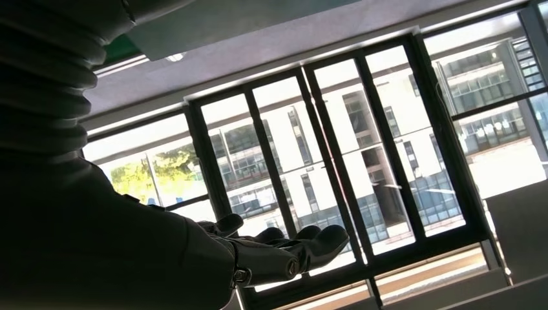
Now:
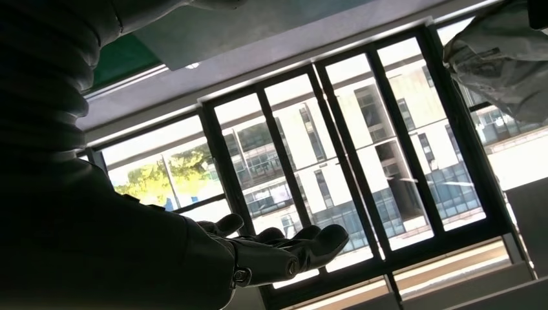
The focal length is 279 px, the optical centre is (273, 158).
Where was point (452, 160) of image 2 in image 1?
[435, 168]
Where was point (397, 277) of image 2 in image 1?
[378, 282]
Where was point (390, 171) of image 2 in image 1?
[375, 177]
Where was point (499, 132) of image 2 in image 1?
[480, 142]
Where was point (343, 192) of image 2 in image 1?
[328, 197]
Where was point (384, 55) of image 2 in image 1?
[372, 61]
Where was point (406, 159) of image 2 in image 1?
[391, 166]
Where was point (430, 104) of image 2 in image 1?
[415, 113]
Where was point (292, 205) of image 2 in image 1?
[277, 209]
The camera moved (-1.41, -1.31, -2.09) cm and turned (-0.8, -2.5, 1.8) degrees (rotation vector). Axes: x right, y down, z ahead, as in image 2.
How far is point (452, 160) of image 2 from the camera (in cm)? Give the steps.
Match in image 1: (435, 168)
Lens distortion: small
Corrected for the turn = (435, 168) rotated by (0.8, 2.5, -1.8) degrees = (452, 159)
Shift in y = 159 − 160 = -1 px, too small to triangulate
Depth by eye ≈ 243.3 cm
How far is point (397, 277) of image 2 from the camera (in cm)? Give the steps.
Match in image 1: (378, 282)
Lens distortion: small
Corrected for the turn = (378, 282) rotated by (0.8, 2.5, -1.8) degrees = (395, 276)
Shift in x = 395 − 397 = -2 px, too small to triangulate
Depth by eye ≈ 240.2 cm
